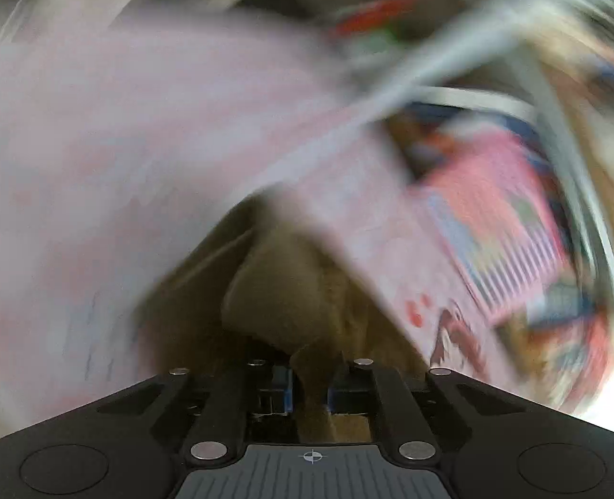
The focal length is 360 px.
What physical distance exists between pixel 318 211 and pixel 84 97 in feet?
0.842

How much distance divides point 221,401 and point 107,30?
387 millimetres

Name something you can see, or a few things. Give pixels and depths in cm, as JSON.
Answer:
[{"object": "pink cover", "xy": [75, 146], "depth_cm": 20.2}]

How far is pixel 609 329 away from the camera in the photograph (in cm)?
63.8

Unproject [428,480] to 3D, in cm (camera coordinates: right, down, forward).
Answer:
(2.1, 3.9, 4.9)

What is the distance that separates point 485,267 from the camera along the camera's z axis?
0.596 m

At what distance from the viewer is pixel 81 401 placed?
5.33 inches

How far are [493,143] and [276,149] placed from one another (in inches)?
15.51

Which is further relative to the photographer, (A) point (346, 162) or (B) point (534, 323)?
(B) point (534, 323)

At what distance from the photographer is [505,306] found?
2.065 ft

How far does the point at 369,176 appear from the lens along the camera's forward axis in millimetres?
544

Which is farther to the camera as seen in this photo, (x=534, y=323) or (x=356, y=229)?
(x=534, y=323)

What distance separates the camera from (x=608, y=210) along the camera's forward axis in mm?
471

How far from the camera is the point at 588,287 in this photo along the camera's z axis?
2.045 ft

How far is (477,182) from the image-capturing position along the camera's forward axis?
55.6 centimetres

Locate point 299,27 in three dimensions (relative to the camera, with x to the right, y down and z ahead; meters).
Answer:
(-0.017, -0.437, 0.605)

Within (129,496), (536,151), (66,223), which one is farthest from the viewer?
(536,151)

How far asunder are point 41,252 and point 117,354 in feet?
0.234
